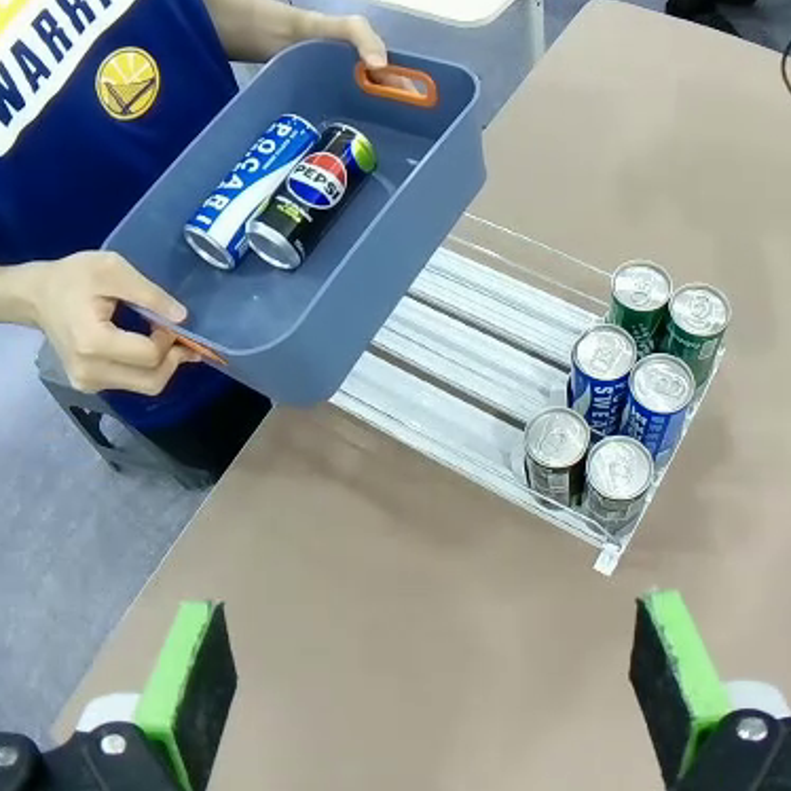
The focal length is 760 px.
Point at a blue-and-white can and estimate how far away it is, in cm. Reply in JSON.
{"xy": [658, 383], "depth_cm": 57.6}
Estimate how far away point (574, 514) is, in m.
0.664
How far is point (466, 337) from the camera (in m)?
0.777
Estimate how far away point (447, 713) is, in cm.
61.6
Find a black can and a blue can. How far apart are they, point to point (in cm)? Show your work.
Black can: pixel (320, 182), depth ≈ 55.9 cm
Blue can: pixel (216, 229), depth ≈ 55.5 cm
Offset in the image plane ≈ 8.6 cm
Depth offset = 55.9 - 55.5 = 0.4 cm
Straight-line distance = √(offset in the image plane² + depth offset²) = √(8.6² + 0.4²) = 8.6 cm
